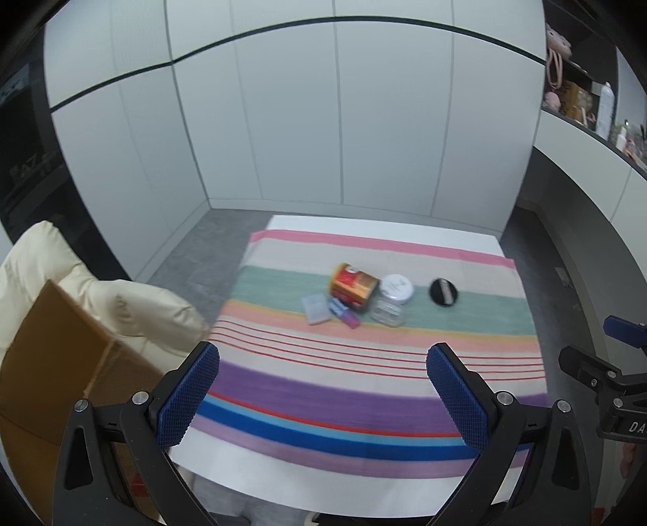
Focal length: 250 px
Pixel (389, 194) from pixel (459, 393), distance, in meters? Around 1.202 m.
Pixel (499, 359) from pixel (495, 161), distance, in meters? Around 0.985 m.
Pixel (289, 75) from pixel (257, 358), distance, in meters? Around 1.102 m.
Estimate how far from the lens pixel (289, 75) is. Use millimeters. Roughly 826 mm.
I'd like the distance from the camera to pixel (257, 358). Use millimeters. That's 335 mm.
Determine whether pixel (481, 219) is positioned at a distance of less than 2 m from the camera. yes
